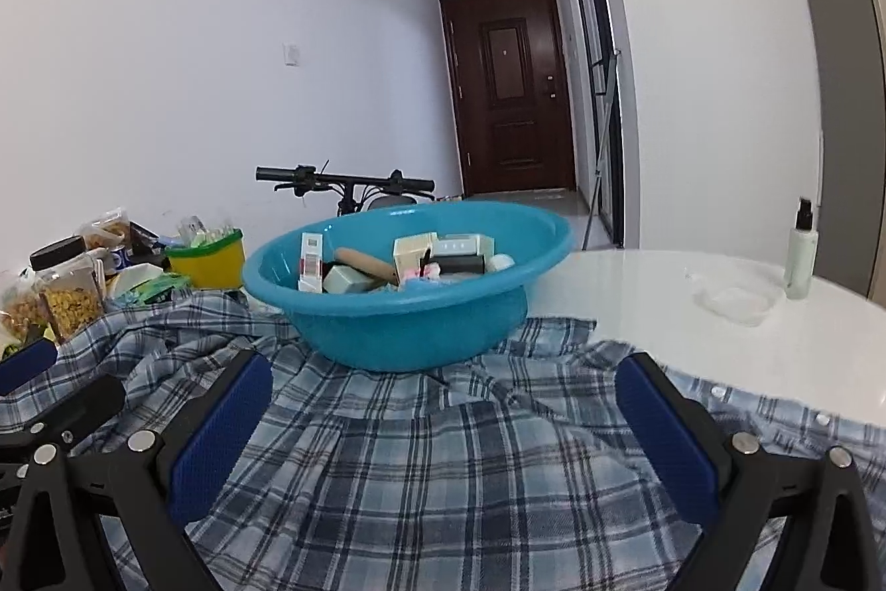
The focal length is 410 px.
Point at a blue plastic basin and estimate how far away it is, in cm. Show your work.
Location: (403, 322)
Endpoints: (273, 307), (550, 268)
Span in the image = √((550 - 273)² + (307 - 268)²) = 280 px
Physical span ≈ 21.4 cm
Distance = focal length × physical span / span in the image = 410 × 21.4 / 280 = 31.3 cm
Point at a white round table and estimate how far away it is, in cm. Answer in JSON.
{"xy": [776, 343], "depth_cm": 28.1}
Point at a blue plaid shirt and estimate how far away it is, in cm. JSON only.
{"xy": [456, 467], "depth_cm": 23.6}
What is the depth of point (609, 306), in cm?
42.2
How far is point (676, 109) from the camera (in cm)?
132.8
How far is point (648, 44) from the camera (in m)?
1.28
